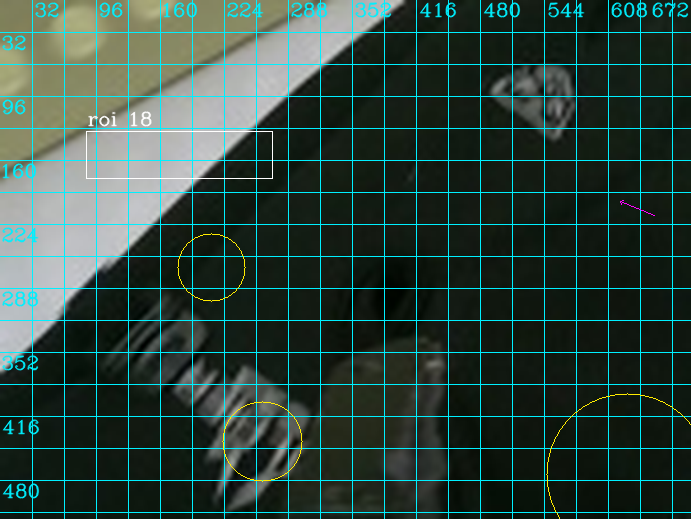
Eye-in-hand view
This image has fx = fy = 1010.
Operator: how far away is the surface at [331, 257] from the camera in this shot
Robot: I'd estimate 16.9 centimetres.
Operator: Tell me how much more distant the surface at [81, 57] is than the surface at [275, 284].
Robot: Just about 3.0 centimetres.
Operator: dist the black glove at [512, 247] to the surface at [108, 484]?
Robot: It comes to 7.1 centimetres.
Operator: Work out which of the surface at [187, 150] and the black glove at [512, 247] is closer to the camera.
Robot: Should be the black glove at [512, 247].
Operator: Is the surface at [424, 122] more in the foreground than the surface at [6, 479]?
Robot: no
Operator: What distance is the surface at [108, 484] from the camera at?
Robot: 14.7 centimetres.
